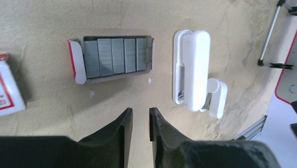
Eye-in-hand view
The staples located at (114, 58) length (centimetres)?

3.4

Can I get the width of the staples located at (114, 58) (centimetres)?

1.1

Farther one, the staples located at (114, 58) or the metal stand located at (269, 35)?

metal stand

